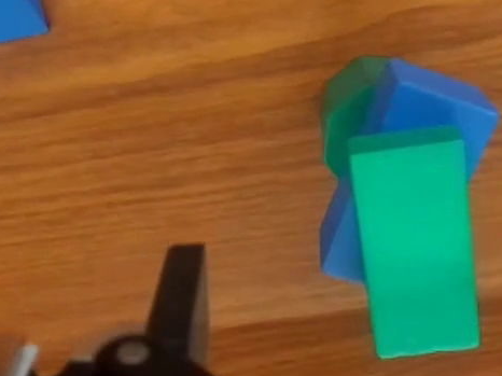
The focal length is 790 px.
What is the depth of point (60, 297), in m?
0.308
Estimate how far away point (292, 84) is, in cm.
28.1
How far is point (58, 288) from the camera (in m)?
0.307
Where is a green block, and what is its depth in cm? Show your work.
Location: (406, 163)
Endpoints: (404, 131), (428, 352)
Span in pixels = √((428 - 404)² + (352 - 131)²) = 222 px
Physical span ≈ 6.2 cm
Depth = focal length × physical span / span in pixels = 790 × 6.2 / 222 = 22.1 cm
